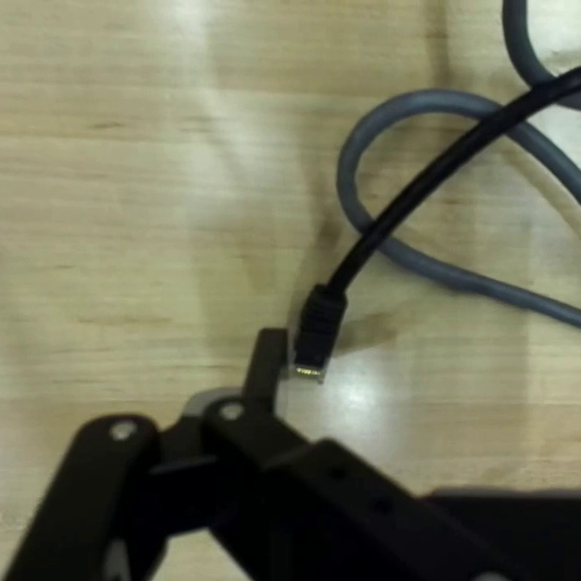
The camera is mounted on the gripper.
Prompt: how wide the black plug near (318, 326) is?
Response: 1.2 cm

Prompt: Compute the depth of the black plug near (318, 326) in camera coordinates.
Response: 17.5 cm

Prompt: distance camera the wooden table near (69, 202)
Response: 17.1 cm

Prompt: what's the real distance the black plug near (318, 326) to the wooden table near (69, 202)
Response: 8.0 cm

